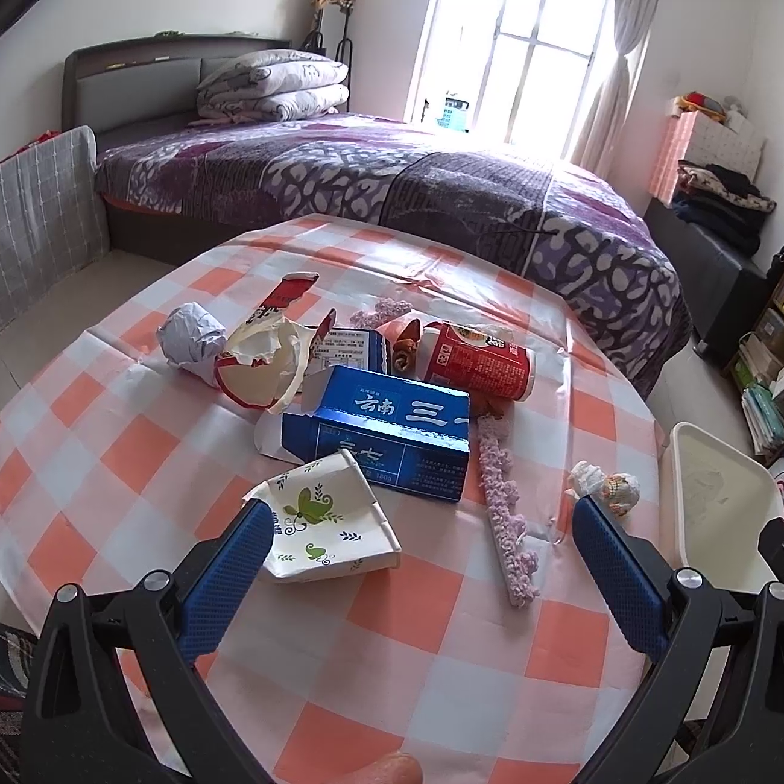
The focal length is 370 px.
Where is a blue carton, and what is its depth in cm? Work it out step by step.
Position in the image: (405, 431)
Endpoints: (303, 411), (469, 449)
Size in pixels = √((469 − 303)² + (449 − 411)²) = 170 px
Physical size ≈ 11.3 cm
Depth = focal length × physical size / size in pixels = 370 × 11.3 / 170 = 24.6 cm
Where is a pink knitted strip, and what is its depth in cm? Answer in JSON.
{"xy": [519, 564], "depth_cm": 21.1}
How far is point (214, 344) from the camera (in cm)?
25.5
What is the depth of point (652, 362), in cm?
55.5
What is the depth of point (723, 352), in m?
1.00
